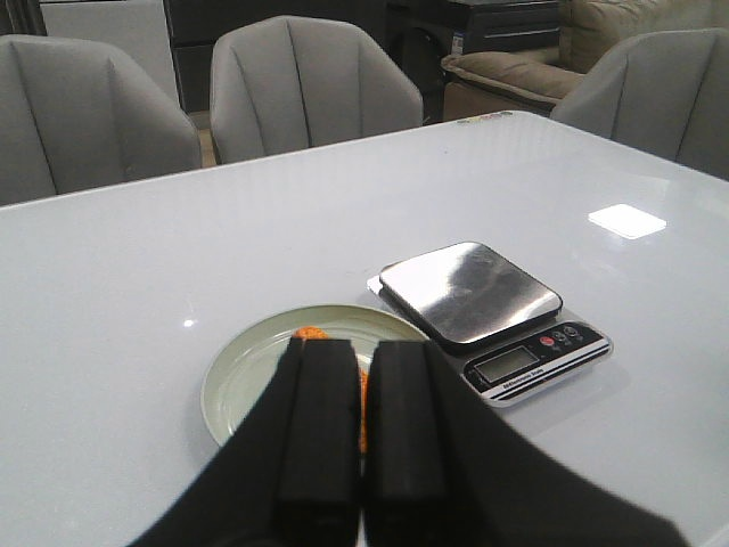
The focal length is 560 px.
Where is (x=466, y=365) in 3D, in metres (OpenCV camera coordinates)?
(0.085, 0.098, 0.469)

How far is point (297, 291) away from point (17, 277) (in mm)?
318

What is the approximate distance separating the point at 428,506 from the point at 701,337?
0.562 m

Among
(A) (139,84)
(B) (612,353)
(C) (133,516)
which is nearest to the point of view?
(C) (133,516)

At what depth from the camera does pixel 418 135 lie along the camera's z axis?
1046 millimetres

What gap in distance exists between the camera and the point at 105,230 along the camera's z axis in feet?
2.382

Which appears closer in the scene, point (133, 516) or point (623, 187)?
point (133, 516)

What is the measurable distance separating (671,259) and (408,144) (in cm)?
48.6

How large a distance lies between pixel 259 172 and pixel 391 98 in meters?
0.480

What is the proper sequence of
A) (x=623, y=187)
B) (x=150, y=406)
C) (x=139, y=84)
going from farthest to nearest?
(x=139, y=84) > (x=623, y=187) > (x=150, y=406)

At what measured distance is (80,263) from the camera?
2.158 ft

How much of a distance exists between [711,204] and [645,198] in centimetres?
8.7

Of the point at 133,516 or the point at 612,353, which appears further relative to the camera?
the point at 612,353

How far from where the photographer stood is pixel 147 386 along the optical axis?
481mm

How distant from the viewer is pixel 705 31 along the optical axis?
1.116 metres

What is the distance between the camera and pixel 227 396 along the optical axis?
1.475 ft

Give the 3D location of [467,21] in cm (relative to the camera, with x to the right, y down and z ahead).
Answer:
(36.4, -81.0, 200.5)

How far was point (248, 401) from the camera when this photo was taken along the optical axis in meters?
0.448

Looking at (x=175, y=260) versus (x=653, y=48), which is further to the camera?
(x=653, y=48)

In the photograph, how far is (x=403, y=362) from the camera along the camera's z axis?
0.353 ft

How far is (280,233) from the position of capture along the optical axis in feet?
2.358

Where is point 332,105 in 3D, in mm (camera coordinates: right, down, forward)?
(-77, -327, 1279)

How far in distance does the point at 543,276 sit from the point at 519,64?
136.1 cm
